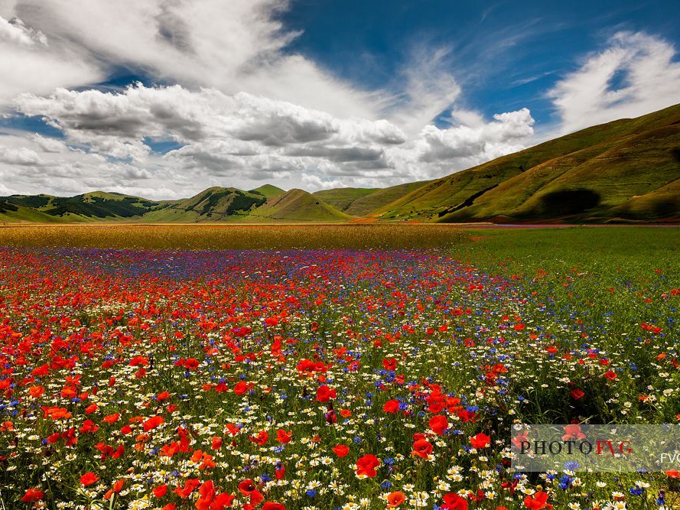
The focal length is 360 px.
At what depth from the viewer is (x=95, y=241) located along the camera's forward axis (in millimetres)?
34485

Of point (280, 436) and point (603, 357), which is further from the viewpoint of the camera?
point (603, 357)

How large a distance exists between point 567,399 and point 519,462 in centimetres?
164

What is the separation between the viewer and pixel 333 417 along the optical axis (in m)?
3.68

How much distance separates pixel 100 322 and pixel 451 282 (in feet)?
36.0

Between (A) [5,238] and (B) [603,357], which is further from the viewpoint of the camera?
(A) [5,238]

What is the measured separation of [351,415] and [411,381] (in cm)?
127

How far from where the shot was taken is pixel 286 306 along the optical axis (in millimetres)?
10263

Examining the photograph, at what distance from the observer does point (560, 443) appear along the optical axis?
3.82 m

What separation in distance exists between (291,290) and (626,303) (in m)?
9.54

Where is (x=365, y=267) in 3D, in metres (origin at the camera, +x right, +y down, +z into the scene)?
(1.25, 0.61, 17.44)

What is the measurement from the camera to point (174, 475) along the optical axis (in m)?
3.40

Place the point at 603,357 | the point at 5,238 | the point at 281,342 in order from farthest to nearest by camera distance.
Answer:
the point at 5,238 → the point at 281,342 → the point at 603,357

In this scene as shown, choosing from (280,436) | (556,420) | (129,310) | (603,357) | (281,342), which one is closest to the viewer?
(280,436)

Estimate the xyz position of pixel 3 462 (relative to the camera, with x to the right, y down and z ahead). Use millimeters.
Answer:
(-3435, 2121, 3725)

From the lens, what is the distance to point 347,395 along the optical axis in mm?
4946

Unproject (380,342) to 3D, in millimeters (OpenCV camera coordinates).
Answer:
(807, 1731, 7044)

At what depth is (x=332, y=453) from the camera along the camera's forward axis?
12.8ft

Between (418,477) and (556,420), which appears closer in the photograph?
(418,477)

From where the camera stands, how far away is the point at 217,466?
143 inches

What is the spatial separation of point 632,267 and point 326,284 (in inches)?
516

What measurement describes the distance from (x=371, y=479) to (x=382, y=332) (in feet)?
14.3

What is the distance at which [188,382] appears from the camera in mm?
5712
